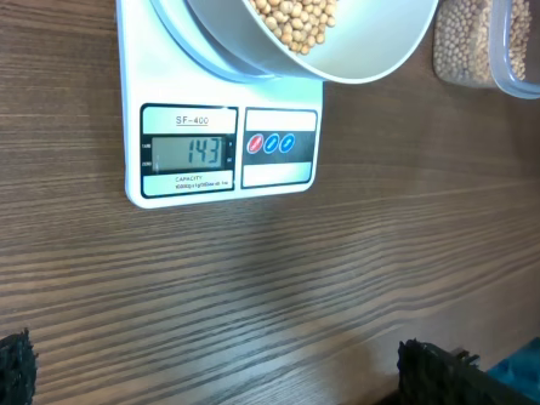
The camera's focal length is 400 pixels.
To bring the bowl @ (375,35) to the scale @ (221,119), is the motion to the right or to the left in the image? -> left
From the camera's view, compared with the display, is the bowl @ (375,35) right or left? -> right
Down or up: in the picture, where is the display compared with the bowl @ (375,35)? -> down
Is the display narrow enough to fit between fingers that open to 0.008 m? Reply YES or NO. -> NO
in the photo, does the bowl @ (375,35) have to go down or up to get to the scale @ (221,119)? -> down
